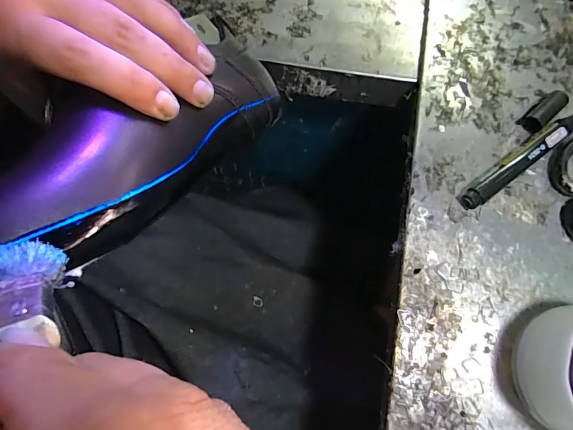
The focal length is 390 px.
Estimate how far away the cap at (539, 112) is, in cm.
31.8
